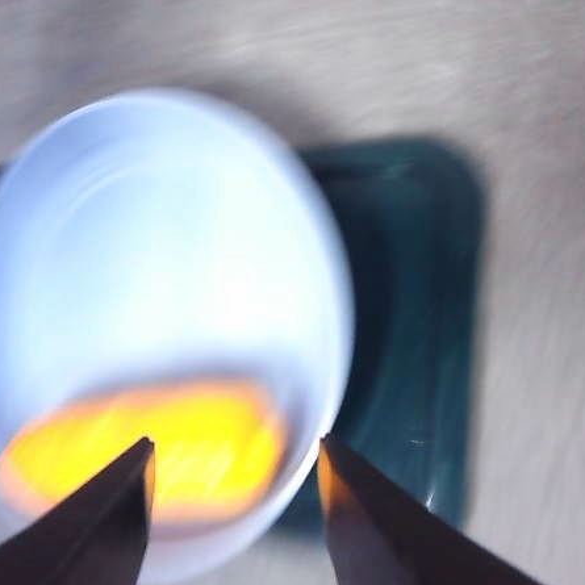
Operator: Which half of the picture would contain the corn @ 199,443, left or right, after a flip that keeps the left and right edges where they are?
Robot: Left
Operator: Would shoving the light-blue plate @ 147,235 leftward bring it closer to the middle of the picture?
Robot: No
